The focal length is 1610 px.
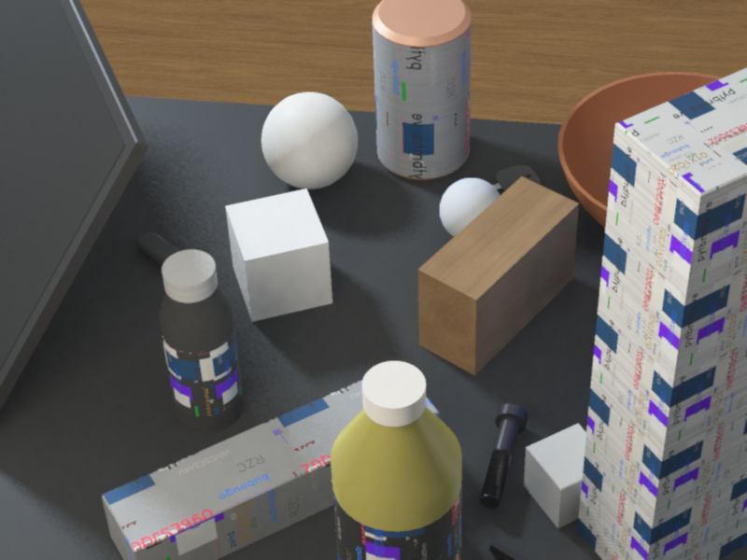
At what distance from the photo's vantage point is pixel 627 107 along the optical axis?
112.3 cm

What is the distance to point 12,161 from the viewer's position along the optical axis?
990mm

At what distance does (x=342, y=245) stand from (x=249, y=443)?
21.6 centimetres

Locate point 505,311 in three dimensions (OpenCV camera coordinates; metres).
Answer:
(0.082, 0.019, 0.992)

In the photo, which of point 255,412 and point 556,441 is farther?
point 255,412

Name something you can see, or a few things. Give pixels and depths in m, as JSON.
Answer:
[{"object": "bottle", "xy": [397, 474], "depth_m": 0.766}, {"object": "block", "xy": [556, 473], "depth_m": 0.893}]

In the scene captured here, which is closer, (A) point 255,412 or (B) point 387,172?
(A) point 255,412

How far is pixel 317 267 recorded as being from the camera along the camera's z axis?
3.349 ft

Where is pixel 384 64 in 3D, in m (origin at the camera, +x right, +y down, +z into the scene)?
(0.007, -0.144, 1.073)

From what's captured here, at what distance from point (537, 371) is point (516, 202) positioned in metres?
0.107

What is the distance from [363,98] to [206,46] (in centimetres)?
31.0

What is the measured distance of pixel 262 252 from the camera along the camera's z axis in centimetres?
100.4

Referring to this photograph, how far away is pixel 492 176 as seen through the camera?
1.133 m

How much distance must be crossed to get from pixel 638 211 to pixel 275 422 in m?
0.291

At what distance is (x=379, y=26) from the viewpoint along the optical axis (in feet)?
3.482

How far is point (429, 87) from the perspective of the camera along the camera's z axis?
107.1 centimetres

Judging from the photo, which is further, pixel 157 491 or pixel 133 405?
pixel 133 405

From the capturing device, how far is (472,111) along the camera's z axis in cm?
258.1
